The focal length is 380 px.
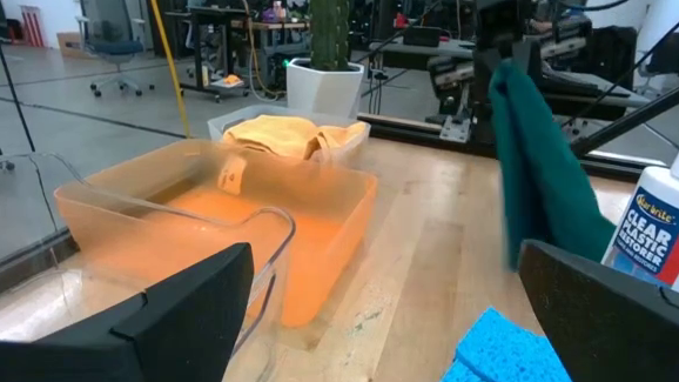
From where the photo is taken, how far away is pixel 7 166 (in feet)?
1.151

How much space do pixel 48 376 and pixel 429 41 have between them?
129.7 centimetres

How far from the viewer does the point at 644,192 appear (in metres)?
0.243

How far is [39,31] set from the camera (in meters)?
4.379

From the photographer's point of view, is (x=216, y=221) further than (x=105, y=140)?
No

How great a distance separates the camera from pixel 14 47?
190.68 inches

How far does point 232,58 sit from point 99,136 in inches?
60.86

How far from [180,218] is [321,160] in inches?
8.02

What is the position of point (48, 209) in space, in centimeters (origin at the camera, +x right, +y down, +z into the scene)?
(-28.8, 1.9, 38.0)

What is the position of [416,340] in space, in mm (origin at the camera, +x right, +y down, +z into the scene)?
(62, 120, 304)

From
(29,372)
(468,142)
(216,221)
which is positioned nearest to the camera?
(29,372)

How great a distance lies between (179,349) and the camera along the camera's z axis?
7.1cm

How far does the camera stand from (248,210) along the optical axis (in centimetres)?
46.3

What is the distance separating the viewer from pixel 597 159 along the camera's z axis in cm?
69.6

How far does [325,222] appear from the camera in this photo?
0.451 m

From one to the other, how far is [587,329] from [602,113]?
1275mm

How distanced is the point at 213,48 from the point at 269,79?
27.92 inches

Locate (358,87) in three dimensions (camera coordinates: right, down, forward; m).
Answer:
(0.034, -0.180, 0.659)

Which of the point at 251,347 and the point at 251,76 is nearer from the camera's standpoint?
the point at 251,347

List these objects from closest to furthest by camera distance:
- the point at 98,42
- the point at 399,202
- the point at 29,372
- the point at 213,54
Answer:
the point at 29,372
the point at 399,202
the point at 98,42
the point at 213,54

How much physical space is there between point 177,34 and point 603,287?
4.423m

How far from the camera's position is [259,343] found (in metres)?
0.285
